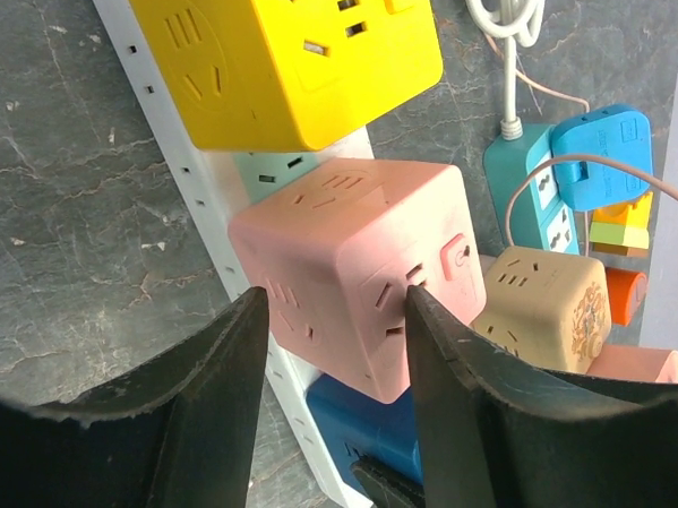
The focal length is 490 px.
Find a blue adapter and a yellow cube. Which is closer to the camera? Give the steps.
Blue adapter: pixel (607, 134), depth ≈ 30.6 cm
Yellow cube: pixel (294, 49), depth ≈ 11.0 cm
Comparison: 11.0 < 30.6
Closer: yellow cube
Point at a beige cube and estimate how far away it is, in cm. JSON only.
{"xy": [543, 318], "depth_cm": 24.6}
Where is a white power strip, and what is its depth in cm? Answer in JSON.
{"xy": [211, 186], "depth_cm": 16.7}
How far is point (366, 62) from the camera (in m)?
0.124
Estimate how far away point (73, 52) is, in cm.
15.8
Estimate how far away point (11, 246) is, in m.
0.154
